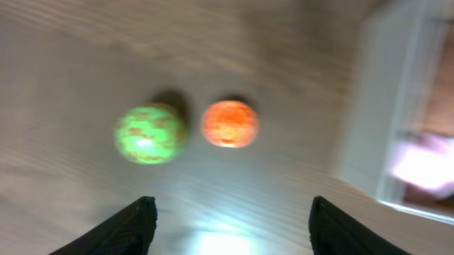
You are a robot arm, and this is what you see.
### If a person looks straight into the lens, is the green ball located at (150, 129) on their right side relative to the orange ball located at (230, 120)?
yes

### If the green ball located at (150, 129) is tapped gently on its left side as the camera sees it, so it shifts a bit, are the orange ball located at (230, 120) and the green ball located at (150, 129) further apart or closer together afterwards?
closer together

